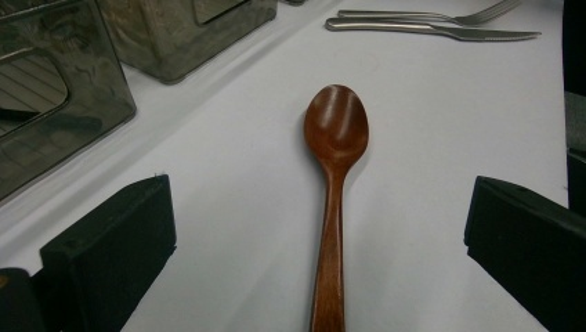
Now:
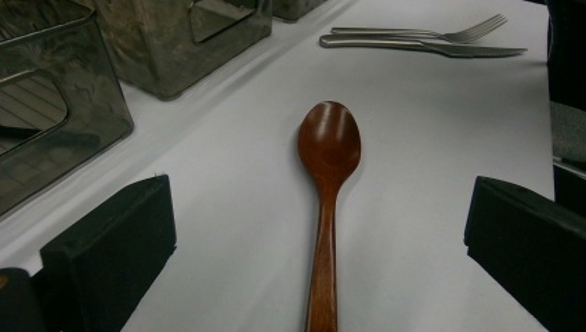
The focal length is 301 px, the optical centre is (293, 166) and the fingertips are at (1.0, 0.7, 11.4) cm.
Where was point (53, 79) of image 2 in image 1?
[52, 59]
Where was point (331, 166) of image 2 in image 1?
[337, 151]
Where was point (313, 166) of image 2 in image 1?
[319, 151]
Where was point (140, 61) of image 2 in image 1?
[142, 43]
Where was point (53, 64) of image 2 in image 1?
[51, 43]
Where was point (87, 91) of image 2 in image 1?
[88, 73]
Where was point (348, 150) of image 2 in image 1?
[355, 135]
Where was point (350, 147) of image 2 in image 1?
[357, 131]
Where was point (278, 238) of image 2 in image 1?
[284, 224]
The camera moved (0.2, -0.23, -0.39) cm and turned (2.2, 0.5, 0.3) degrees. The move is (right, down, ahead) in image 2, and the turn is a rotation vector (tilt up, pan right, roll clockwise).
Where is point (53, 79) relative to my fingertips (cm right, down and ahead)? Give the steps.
In image 1: (52, 59)
Lens distortion: small
Corrected for the turn = (52, 59) rotated by (-2.2, -0.5, -0.3) degrees = (50, 72)
Parallax in y = 72 - 79 = -7 px, too small to triangulate
Depth ≈ 14.8 cm
Right of the camera = (x - centre x) × depth / focal length = (53 - 293) × 14.8 / 301 = -11.8 cm
Down from the camera = (y - centre y) × depth / focal length = (79 - 166) × 14.8 / 301 = -4.3 cm
From the fingertips = (right, down, depth) - fingertips = (-11.8, -4.3, 14.8) - (1.0, 0.7, 11.4) = (-12.8, -5.0, 3.4) cm
If I closed now, would that point be between the fingertips? no
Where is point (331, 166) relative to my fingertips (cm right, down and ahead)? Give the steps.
In image 1: (337, 151)
Lens distortion: small
Corrected for the turn = (337, 151) rotated by (-2.2, -0.5, -0.3) degrees = (334, 162)
Parallax in y = 162 - 166 = -4 px, too small to triangulate
Depth ≈ 18.0 cm
Right of the camera = (x - centre x) × depth / focal length = (331 - 293) × 18.0 / 301 = 2.3 cm
Down from the camera = (y - centre y) × depth / focal length = (166 - 166) × 18.0 / 301 = 0.0 cm
From the fingertips = (right, down, depth) - fingertips = (2.3, 0.0, 18.0) - (1.0, 0.7, 11.4) = (1.3, -0.7, 6.6) cm
If I closed now, would that point be between the fingertips? no
